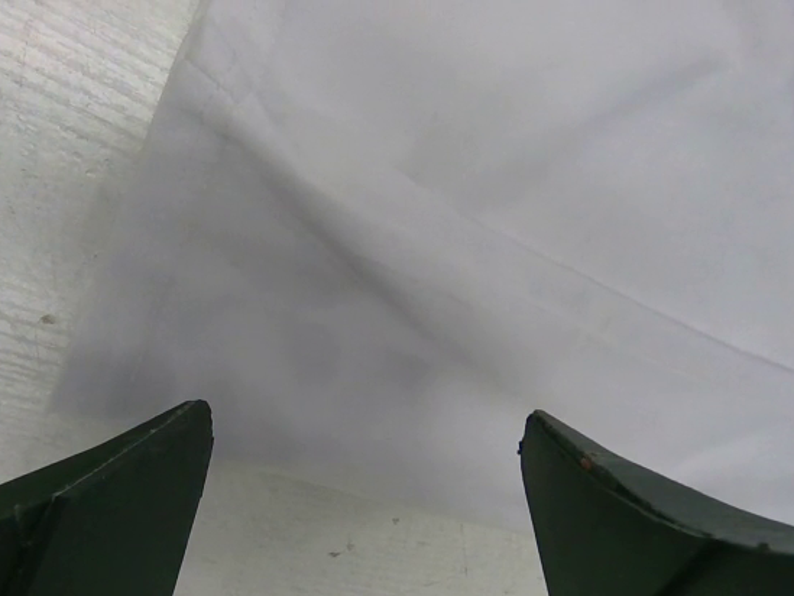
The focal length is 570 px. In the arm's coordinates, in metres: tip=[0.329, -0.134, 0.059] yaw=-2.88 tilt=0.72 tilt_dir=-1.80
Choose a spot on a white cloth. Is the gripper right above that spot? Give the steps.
White cloth: pixel (412, 224)
Where the gripper would land: (319, 372)
Gap right in the image ≈ 0.032 m
Gap up in the image ≈ 0.047 m
Image right, in the arm's axes = (cos(yaw), sin(yaw)) = (cos(-2.88), sin(-2.88)) = (-0.966, -0.259)
Image up, in the arm's axes = (-sin(yaw), cos(yaw)) = (0.259, -0.966)
Move = gap right · image right + gap up · image up = 0.032 · (-0.966, -0.259) + 0.047 · (0.259, -0.966) = (-0.019, -0.054) m
Goal = tip + move = (0.329, -0.134) + (-0.019, -0.054) = (0.310, -0.188) m
Length of the move = √((-0.019)² + (-0.054)²) = 0.057 m
Lined up (within 0.02 m)? 0.057 ≥ 0.02, so no
